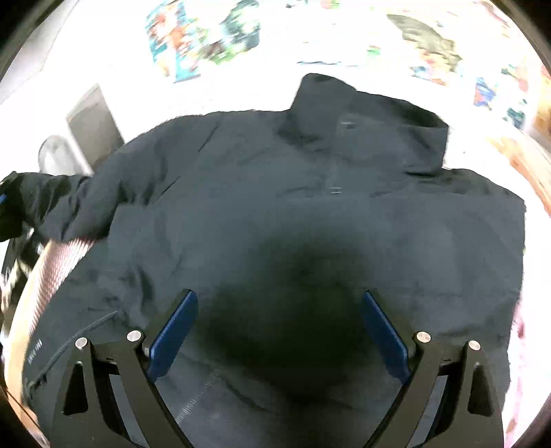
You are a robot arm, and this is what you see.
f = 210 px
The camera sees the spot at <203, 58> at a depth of 44 centimetres.
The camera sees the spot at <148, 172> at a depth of 27 centimetres.
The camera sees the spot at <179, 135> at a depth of 29 centimetres.
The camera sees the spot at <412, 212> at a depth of 18 centimetres.
